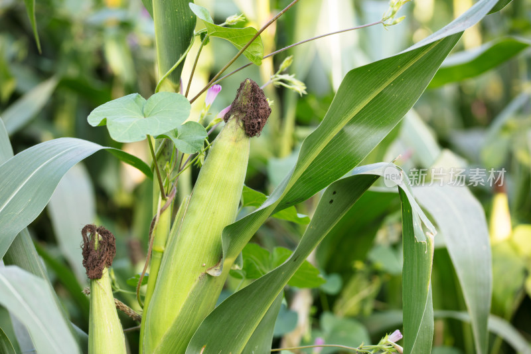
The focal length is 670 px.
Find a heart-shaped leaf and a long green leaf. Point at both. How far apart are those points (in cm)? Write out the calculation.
Heart-shaped leaf: pixel (141, 115), depth ≈ 52.4 cm
Long green leaf: pixel (415, 281), depth ≈ 52.4 cm
Gap across the image ≈ 25.2 cm
Depth gap = 52.4 - 52.4 = 0.0 cm
Straight-line distance = √(gap across the image² + depth gap²) = √(25.2² + 0.0²) = 25.2 cm
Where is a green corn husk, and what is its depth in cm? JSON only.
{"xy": [203, 234], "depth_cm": 53.8}
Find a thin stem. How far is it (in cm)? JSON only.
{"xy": [298, 44], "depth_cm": 52.6}
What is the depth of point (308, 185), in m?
0.570
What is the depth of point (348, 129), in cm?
56.2
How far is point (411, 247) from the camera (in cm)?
53.6
